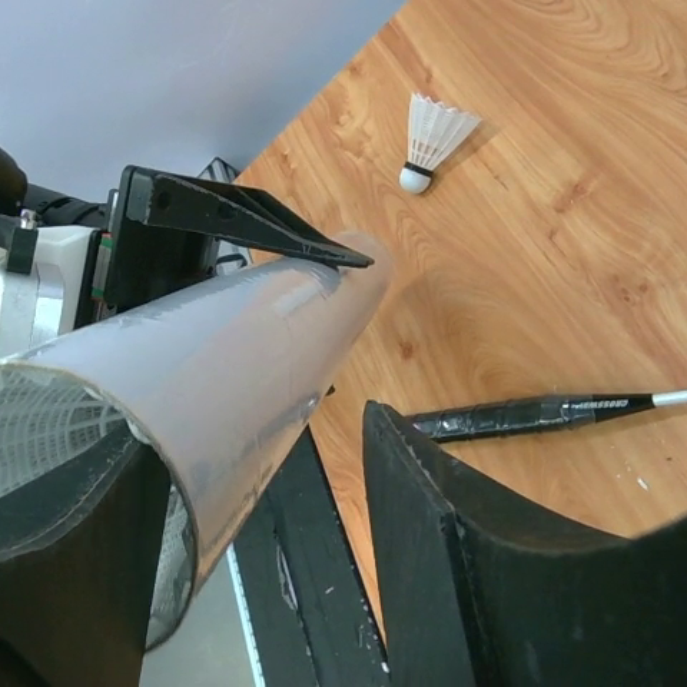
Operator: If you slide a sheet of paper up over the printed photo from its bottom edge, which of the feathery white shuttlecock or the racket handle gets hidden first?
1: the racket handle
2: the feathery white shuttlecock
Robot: 1
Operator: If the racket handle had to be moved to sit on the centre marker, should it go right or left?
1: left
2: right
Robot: 1
